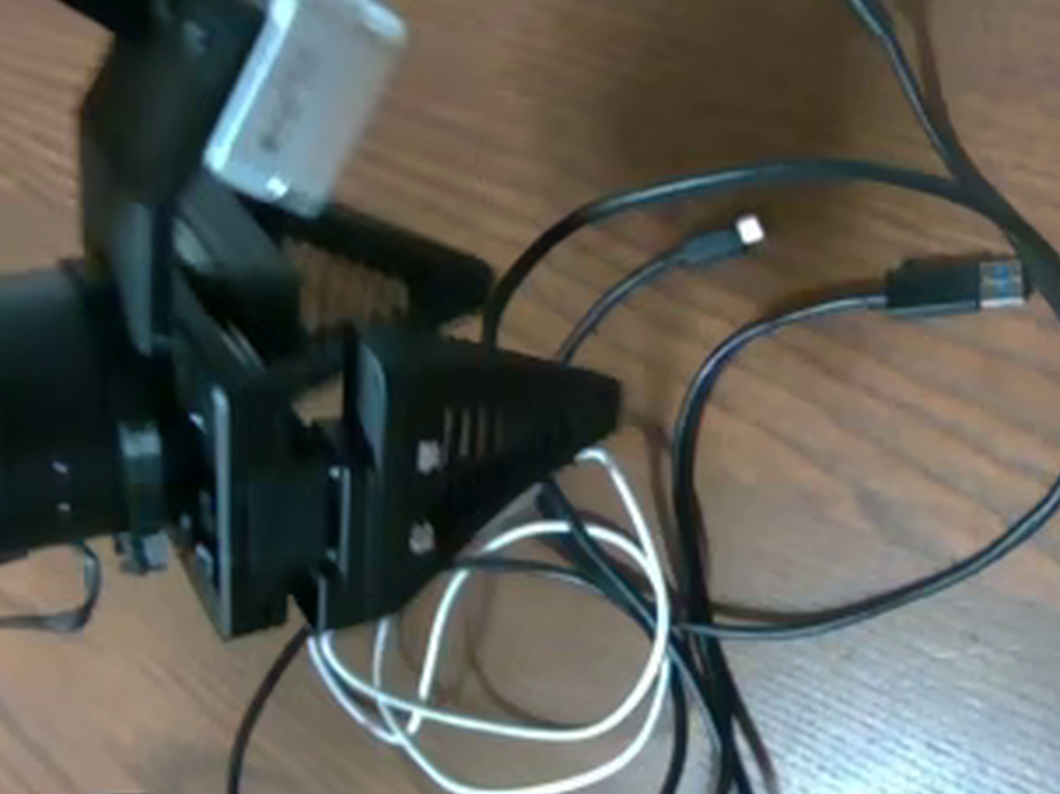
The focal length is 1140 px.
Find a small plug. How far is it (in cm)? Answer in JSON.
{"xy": [935, 285], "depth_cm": 33.4}
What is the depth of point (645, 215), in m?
0.39
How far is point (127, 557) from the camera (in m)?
0.24
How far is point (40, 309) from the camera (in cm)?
21.7
